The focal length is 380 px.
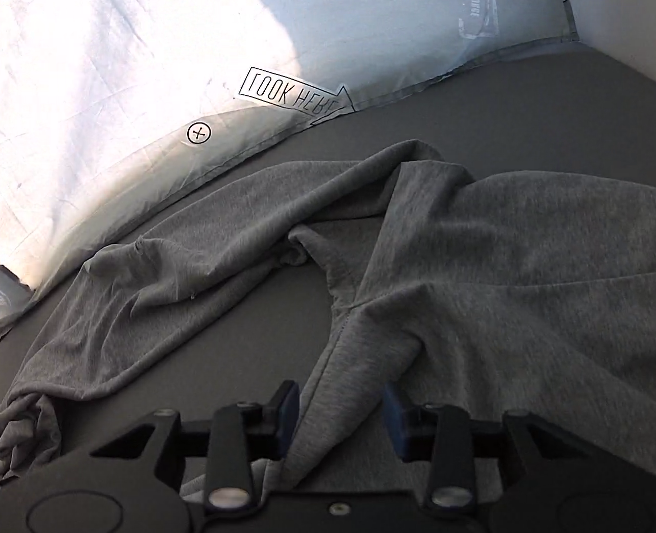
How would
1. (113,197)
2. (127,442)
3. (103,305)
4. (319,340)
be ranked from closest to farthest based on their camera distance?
(127,442)
(319,340)
(103,305)
(113,197)

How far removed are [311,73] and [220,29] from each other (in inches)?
4.71

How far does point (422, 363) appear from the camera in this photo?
0.18m

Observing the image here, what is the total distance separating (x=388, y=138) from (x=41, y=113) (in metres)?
0.39

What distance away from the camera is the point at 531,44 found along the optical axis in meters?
0.38

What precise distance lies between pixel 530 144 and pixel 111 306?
446mm

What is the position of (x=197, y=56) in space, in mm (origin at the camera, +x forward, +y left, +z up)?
(359, 146, 235)

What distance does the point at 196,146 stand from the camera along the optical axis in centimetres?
43.7

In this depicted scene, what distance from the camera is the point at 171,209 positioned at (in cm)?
44.3

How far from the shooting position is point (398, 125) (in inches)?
14.72

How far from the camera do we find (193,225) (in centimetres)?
39.2

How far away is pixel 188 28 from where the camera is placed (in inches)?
12.87

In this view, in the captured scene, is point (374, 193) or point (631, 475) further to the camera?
point (374, 193)

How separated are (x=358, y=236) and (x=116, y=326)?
243 mm

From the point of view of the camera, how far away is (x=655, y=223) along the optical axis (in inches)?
6.24

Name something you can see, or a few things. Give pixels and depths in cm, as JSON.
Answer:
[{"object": "sheet", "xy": [81, 93], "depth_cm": 32.3}]

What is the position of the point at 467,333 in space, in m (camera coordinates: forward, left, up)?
(0.167, -0.065, -0.031)

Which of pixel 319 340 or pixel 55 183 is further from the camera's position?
pixel 55 183
